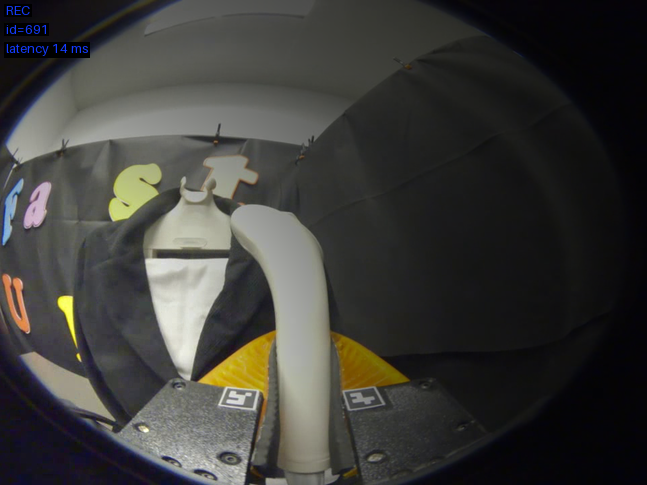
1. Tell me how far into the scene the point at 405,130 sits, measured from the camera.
36.7 centimeters.
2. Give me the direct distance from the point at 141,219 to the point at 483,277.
49.5 centimeters.
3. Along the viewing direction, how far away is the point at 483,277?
24.9 centimeters.
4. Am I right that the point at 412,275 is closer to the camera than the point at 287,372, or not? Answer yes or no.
No.
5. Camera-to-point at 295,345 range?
9.9 centimeters.
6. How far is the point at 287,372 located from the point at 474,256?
30.6 centimeters.
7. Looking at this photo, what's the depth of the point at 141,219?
21.8 centimeters.
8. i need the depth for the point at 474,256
26.6 centimeters.
